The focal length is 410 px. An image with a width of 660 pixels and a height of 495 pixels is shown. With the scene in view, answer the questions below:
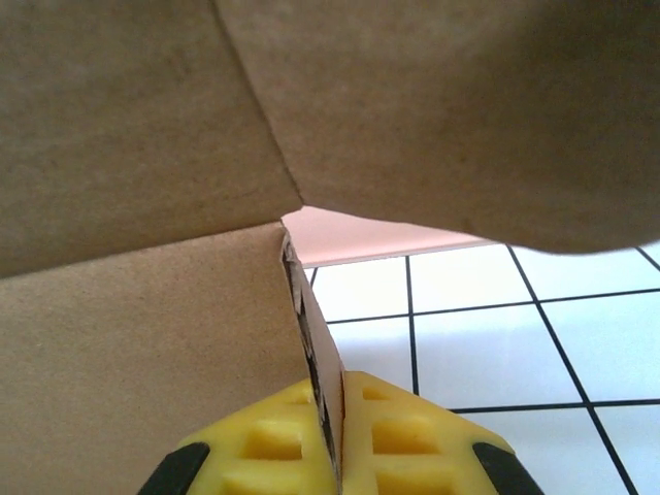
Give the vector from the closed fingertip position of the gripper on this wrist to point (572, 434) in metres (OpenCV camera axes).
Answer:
(0.133, 0.068, 0.132)

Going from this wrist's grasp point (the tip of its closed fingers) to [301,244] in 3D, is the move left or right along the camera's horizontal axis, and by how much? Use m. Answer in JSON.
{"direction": "left", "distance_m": 0.035}

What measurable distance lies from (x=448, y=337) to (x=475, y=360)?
30 millimetres

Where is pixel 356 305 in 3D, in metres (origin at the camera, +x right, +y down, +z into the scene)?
(0.024, 0.049, 0.374)

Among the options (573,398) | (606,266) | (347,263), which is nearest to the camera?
(573,398)

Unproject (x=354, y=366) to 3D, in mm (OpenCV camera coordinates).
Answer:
(19, 87, 307)

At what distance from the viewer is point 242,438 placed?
2.62 inches

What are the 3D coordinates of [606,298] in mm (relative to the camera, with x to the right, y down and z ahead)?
(212, 36, 309)

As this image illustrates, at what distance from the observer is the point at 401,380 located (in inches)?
11.33

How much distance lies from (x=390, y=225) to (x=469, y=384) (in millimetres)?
223

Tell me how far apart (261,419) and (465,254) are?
14.49 inches

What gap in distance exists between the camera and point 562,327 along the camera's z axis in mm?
295

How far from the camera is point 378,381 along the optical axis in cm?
8.8

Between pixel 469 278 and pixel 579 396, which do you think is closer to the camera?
pixel 579 396

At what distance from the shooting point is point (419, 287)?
377 mm

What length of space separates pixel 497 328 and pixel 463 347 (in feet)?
0.11

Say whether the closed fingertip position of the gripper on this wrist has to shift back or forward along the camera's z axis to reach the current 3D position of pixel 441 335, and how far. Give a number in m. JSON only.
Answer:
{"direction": "forward", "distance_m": 0.223}

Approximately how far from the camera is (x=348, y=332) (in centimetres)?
34.5

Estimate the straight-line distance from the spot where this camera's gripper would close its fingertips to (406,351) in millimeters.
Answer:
229

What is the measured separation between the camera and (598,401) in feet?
0.78

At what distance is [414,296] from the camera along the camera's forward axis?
0.37 metres

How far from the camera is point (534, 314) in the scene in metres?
0.31

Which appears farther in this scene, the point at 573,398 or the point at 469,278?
the point at 469,278

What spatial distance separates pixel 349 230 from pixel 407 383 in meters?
0.22

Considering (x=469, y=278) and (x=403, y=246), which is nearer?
(x=469, y=278)

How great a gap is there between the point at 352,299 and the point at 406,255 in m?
0.09

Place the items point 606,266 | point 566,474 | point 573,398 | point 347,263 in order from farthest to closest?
point 347,263 > point 606,266 > point 573,398 > point 566,474
